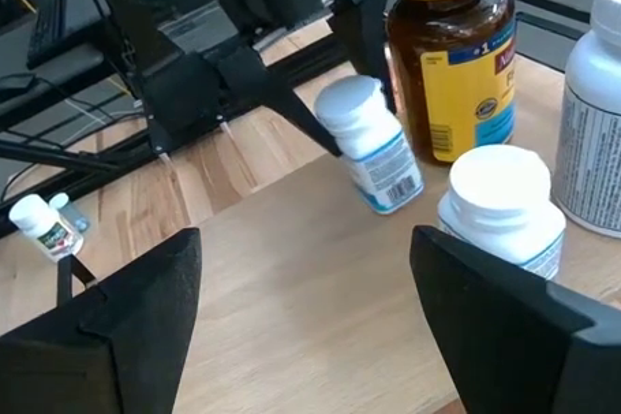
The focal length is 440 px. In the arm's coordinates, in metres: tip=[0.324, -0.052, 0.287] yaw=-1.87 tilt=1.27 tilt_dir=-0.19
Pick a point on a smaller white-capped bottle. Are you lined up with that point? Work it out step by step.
Smaller white-capped bottle: at (504, 202)
Going straight down, the gripper lands: below the picture
Error right in the picture ≈ 0.066 m
Error up in the picture ≈ 0.057 m
Picture right, in the arm's axes = (cos(yaw), sin(yaw)) = (cos(-1.87), sin(-1.87)) = (-0.295, -0.956)
Picture up, in the arm's axes = (-sin(yaw), cos(yaw)) = (0.956, -0.295)
Move = error right × picture right + error up × picture up = 0.066 × (-0.295, -0.956) + 0.057 × (0.956, -0.295) = (0.035, -0.080) m
Goal = tip + move = (0.324, -0.052) + (0.035, -0.080) = (0.359, -0.132) m
Length of the move = √(0.035² + (-0.080)²) = 0.087 m
Lined up (within 0.02 m)? 0.087 ≥ 0.02, so no
